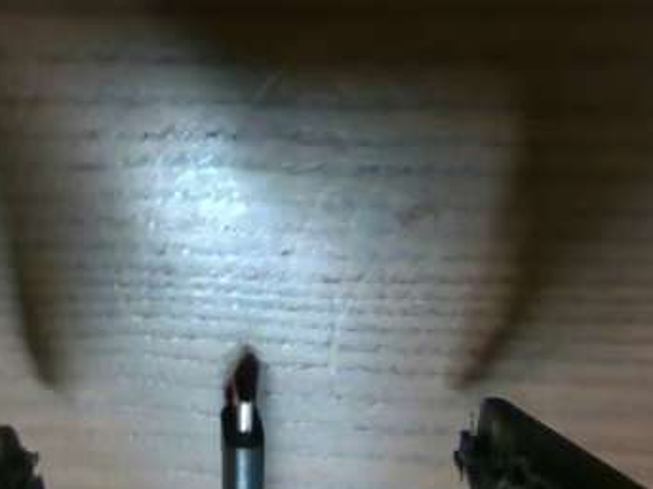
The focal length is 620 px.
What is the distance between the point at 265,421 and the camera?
4.26 inches

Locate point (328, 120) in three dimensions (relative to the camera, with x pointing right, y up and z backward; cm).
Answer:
(0.0, 1.5, -7.4)

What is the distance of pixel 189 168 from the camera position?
0.249ft

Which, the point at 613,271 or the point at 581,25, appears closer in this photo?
the point at 581,25

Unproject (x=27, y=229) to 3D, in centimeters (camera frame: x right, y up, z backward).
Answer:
(-4.1, 0.2, -7.9)

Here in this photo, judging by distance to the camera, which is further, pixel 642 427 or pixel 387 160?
pixel 642 427

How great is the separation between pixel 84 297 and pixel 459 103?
5.8 centimetres

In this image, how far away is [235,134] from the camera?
7.4 centimetres

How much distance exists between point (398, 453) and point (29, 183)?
0.080 metres

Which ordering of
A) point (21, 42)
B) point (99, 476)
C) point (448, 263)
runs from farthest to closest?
point (99, 476) → point (448, 263) → point (21, 42)

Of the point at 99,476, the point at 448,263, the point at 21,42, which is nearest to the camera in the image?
the point at 21,42

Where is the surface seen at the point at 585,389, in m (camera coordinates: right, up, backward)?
(0.042, -0.024, -0.108)

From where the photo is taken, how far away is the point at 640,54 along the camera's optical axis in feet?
0.240

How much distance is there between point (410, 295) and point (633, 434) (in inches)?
2.15

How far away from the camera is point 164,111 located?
0.071 meters

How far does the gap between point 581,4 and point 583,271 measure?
0.038 metres

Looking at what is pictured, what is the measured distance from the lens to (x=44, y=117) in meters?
0.070

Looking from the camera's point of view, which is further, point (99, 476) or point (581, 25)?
point (99, 476)

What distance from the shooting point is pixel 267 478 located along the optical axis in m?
0.119

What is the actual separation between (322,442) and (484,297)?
0.135 feet

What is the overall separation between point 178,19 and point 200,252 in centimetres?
3.2

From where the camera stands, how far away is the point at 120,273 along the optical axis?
8.5 centimetres

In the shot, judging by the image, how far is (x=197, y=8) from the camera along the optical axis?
0.211 feet
